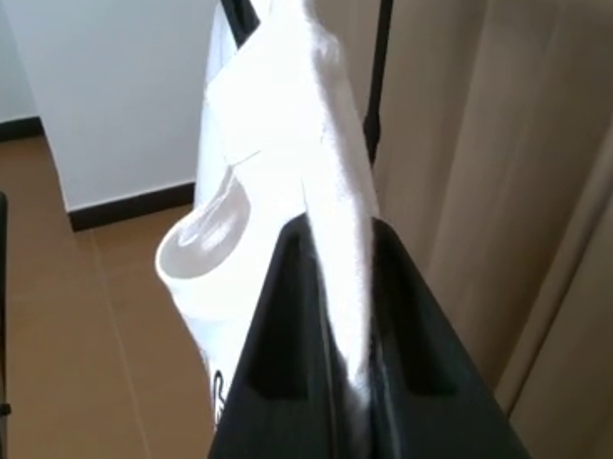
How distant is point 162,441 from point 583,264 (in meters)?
1.054

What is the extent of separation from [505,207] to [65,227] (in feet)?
5.219

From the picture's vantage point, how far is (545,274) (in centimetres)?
106.2

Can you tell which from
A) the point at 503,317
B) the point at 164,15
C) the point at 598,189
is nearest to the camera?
the point at 598,189

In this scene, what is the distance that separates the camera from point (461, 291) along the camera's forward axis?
135.9 centimetres

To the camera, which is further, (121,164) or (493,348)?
(121,164)

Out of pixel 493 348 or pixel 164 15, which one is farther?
pixel 164 15

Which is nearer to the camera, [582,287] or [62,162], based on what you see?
[582,287]

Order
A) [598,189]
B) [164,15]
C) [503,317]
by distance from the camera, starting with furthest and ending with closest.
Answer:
[164,15], [503,317], [598,189]

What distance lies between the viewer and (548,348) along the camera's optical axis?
3.569ft

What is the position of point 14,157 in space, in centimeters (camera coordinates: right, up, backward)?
(-131.1, 32.3, -240.6)

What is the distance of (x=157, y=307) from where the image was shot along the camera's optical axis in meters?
1.714

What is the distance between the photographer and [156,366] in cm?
153.2

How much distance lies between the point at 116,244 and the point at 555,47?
1.570 m

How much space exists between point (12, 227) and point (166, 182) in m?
0.599

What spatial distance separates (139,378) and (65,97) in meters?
0.931

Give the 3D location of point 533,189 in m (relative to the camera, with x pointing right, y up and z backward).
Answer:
(0.434, 0.076, -1.039)

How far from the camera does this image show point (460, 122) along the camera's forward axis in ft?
3.975

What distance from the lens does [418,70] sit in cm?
131.3

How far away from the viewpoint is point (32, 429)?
1.353 metres

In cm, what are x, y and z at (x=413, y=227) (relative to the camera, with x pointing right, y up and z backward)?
(29.9, 0.4, -151.2)

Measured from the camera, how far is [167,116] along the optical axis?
192.7cm

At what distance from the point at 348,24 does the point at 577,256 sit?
2.928 ft
